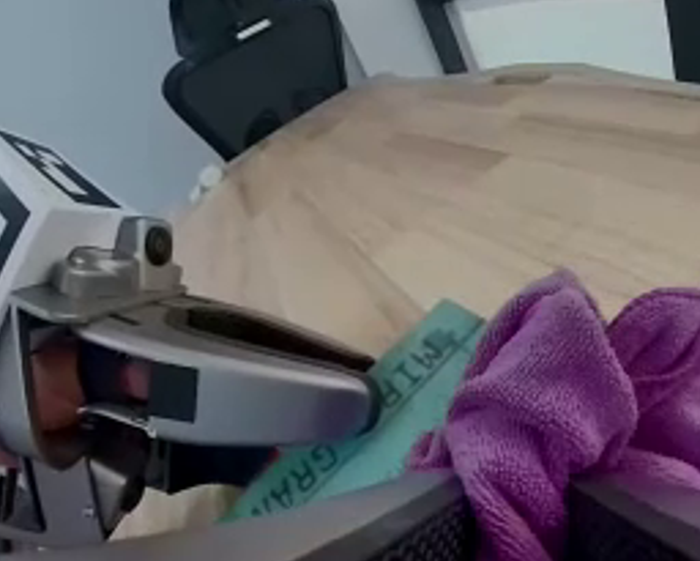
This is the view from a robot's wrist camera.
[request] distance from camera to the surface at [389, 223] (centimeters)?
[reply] Depth: 36.1 centimeters.
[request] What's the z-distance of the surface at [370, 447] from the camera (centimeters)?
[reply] 15.6 centimeters.
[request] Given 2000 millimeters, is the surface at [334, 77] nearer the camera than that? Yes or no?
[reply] Yes.
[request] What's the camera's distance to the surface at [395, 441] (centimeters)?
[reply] Its depth is about 15.1 centimeters.
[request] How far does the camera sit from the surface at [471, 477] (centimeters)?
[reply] The depth is 9.4 centimeters.
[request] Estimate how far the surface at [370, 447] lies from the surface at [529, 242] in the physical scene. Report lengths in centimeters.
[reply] I get 15.5 centimeters.
